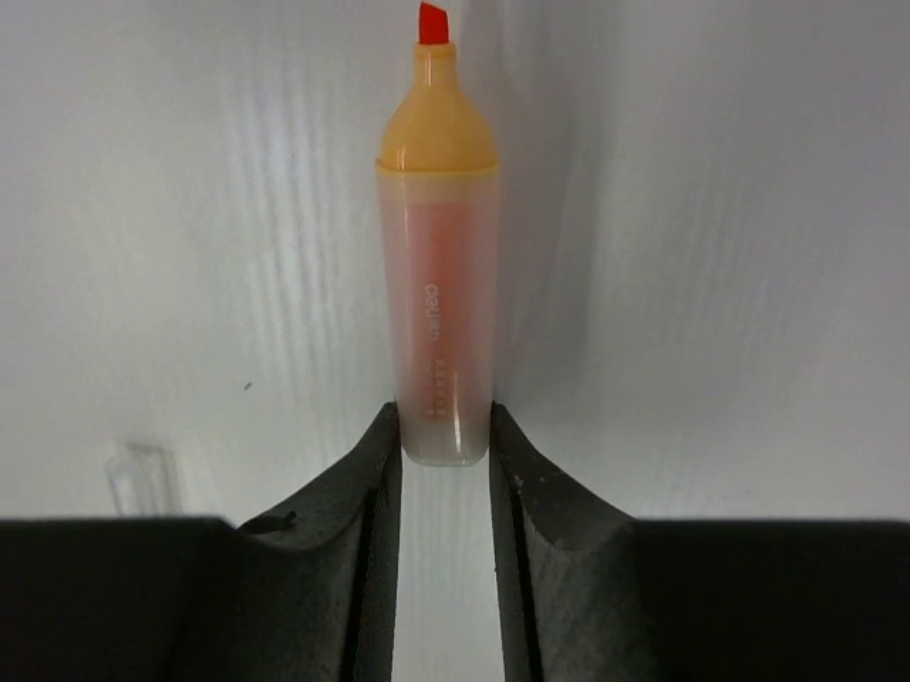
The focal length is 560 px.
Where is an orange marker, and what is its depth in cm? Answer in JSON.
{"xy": [437, 164], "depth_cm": 10.2}
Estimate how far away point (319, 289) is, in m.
0.137
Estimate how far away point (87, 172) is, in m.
0.127
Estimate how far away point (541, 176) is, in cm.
12.1
